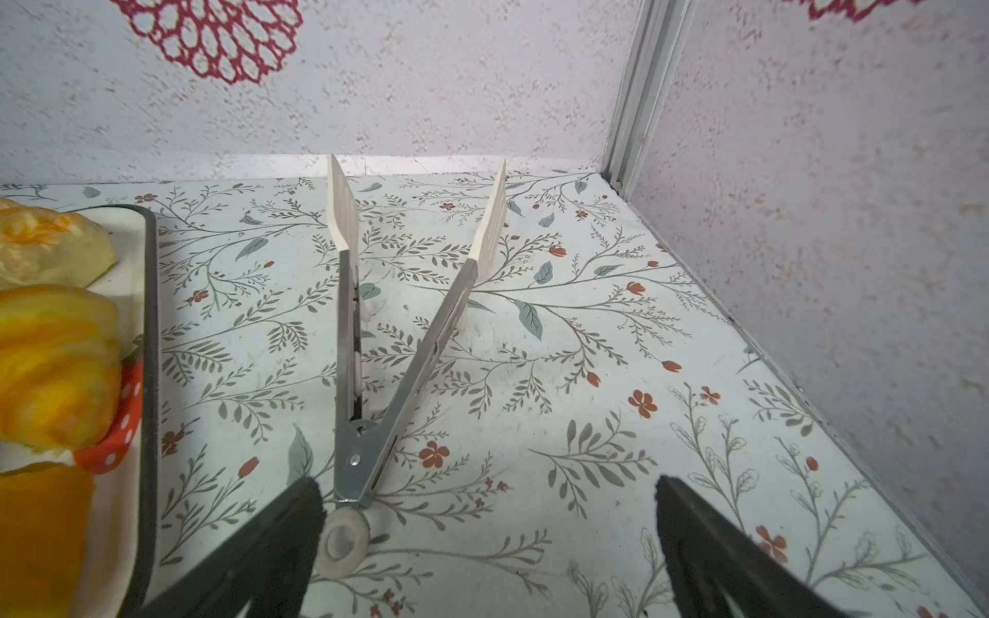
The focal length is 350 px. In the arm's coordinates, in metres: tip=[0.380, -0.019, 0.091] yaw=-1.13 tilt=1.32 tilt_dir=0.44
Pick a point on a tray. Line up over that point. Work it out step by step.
Tray: at (121, 460)
Where the gripper would land: (482, 579)
Gap right in the picture ≈ -0.176 m
Gap up in the picture ≈ 0.041 m
Picture right, in the arm's axes = (cos(yaw), sin(yaw)) = (cos(-1.13), sin(-1.13)) = (0.427, -0.904)
Picture up, in the arm's axes = (-sin(yaw), cos(yaw)) = (0.904, 0.427)
Move = gap right × picture right + gap up × picture up = -0.176 × (0.427, -0.904) + 0.041 × (0.904, 0.427) = (-0.038, 0.177) m
Target = tip + move = (0.380, -0.019) + (-0.038, 0.177) = (0.342, 0.158) m
Distance to move = √((-0.038)² + 0.177²) = 0.181 m
Lined up to begin with (within 0.02 m)? 0.181 ≥ 0.02, so no
